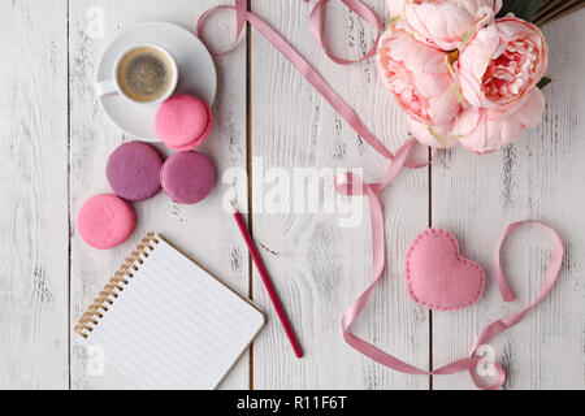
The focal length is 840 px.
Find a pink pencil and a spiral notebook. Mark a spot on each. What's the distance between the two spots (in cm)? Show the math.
Pink pencil: pixel (268, 284), depth ≈ 82.4 cm
Spiral notebook: pixel (169, 320), depth ≈ 82.5 cm
Offset across the image ≈ 10.4 cm
Depth offset = 82.5 − 82.4 = 0.1 cm
Total distance = √(offset across the image² + depth offset²) = √(10.4² + 0.1²) = 10.4 cm
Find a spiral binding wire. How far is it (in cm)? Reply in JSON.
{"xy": [115, 286], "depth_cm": 82.5}
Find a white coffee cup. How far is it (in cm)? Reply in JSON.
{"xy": [124, 83], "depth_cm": 78.8}
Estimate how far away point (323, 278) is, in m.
0.831
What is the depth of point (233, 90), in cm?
82.3
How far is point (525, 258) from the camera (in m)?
0.830
